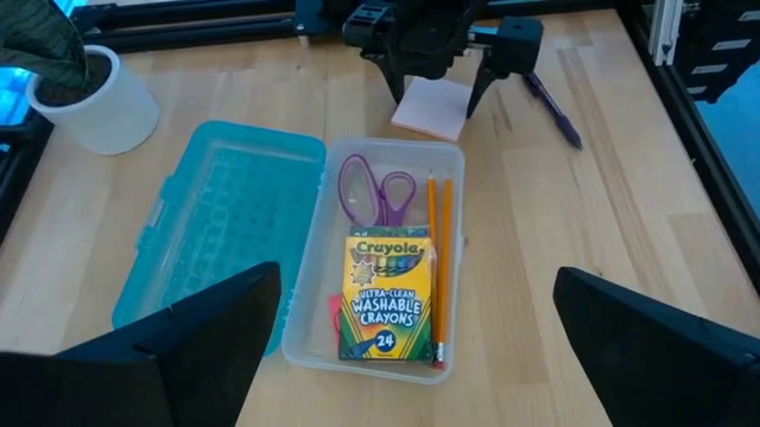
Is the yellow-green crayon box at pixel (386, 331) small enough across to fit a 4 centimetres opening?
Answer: No
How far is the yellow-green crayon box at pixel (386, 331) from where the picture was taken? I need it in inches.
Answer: 11.4 inches
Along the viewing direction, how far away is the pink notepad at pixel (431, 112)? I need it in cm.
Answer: 42.8 centimetres
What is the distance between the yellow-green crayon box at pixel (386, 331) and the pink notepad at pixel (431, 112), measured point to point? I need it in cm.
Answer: 25.2 centimetres
